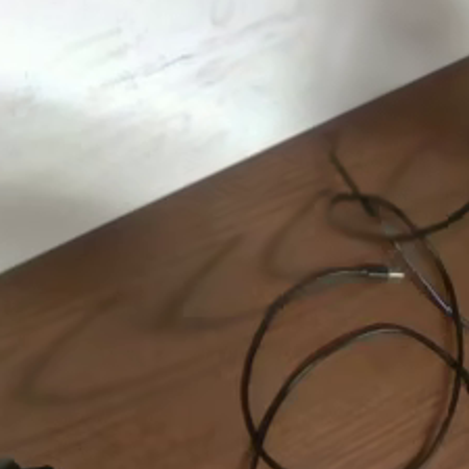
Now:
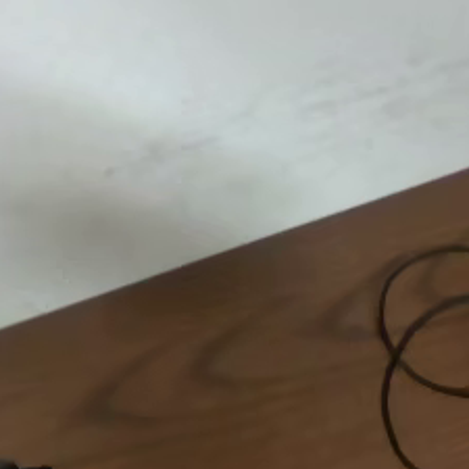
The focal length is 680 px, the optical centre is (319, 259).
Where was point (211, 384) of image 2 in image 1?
[39, 403]
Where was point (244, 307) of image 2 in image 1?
[71, 311]
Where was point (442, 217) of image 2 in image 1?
[283, 187]
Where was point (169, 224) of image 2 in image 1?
out of view
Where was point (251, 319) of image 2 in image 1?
[79, 324]
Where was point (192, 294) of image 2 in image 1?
[10, 305]
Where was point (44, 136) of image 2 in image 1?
out of view
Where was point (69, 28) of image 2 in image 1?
out of view
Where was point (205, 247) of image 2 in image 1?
[18, 249]
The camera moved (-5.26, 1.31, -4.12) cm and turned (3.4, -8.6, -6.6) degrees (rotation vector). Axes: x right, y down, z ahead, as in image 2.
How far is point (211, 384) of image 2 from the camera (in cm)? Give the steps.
Match in image 1: (39, 403)
Lens distortion: small
Without the rotation = (39, 403) rotated by (-3.4, 8.6, 6.6) degrees = (133, 411)
Parallax in x = 133 - 211 = -78 px
Pixels from centre = 133 - 319 = -186 px
Depth = (focal length * move right - pixels from centre * move ahead) / parallax = (680 * (-5.26) - (-186) * (-4.12)) / (-78) = (-3576.8 - 766.32) / (-78) = -4343.12 / (-78) = 55.7 cm
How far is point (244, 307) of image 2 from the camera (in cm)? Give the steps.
Match in image 1: (71, 311)
Lens distortion: small
Without the rotation = (71, 311) rotated by (-3.4, 8.6, 6.6) degrees = (174, 327)
Parallax in x = 174 - 244 = -70 px
Pixels from centre = 174 - 319 = -145 px
Depth = (focal length * move right - pixels from centre * move ahead) / parallax = (680 * (-5.26) - (-145) * (-4.12)) / (-70) = (-3576.8 - 597.4) / (-70) = -4174.2 / (-70) = 59.6 cm
